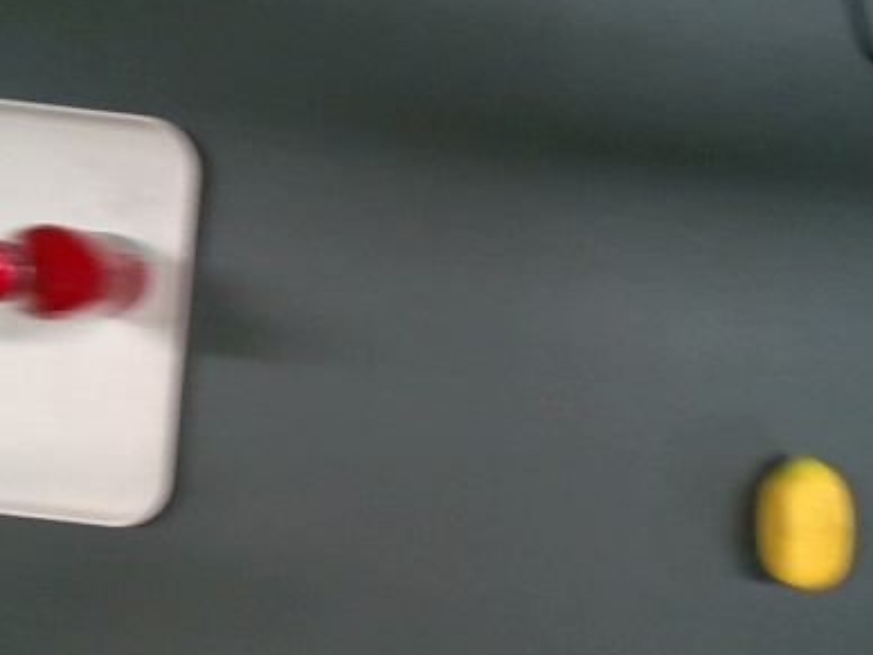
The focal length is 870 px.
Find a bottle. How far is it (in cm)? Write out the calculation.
Pixel: (48, 268)
Edge pixels: (45, 226), (45, 316)
Apparent span = 316 - 226 = 90 px
Actual span ~ 4.6 cm
Depth = focal length * actual span / apparent span = 870 * 4.6 / 90 = 44.5 cm
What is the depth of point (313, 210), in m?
0.56
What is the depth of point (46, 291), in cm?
43.8
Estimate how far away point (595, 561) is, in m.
0.59
